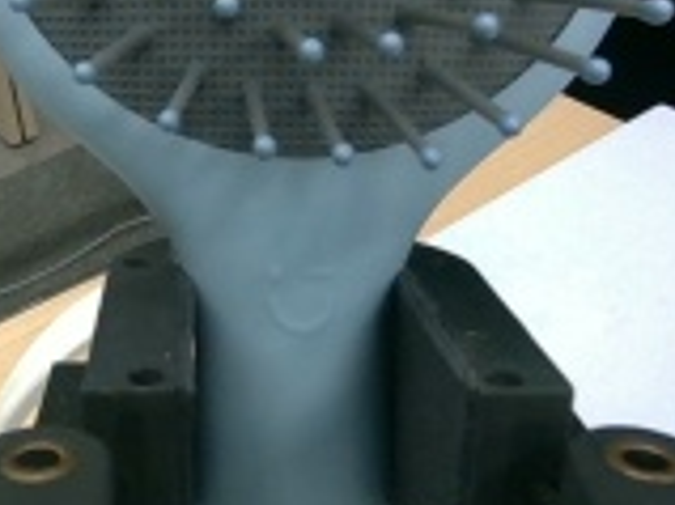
Q: Depth check: which is nearer the camera, the surface at (48, 303) or the surface at (125, 214)?
A: The surface at (48, 303).
Q: I'd like the distance from the camera to the surface at (222, 384).
A: Approximately 9.4 cm.
Q: Please report how much more distance separates the camera from the surface at (579, 375) than from the surface at (430, 375).
A: Approximately 30.3 cm.
Q: is the surface at (239, 197) further away than 15 cm from cam
A: No.
